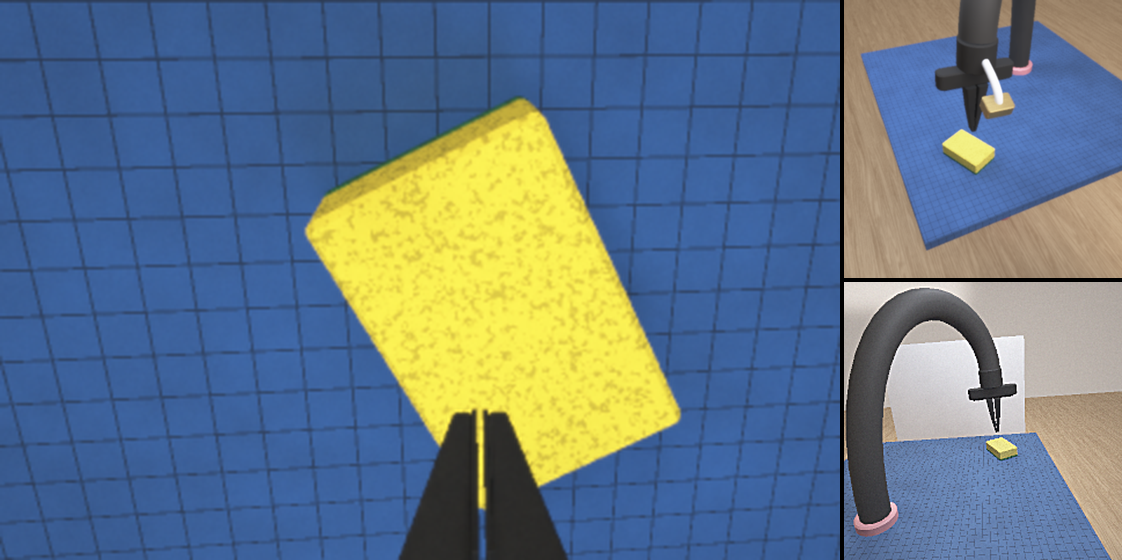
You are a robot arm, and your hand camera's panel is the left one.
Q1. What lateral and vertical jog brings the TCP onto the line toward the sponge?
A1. right by 5 millimetres, then up by 13 millimetres

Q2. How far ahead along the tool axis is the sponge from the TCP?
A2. 47 millimetres

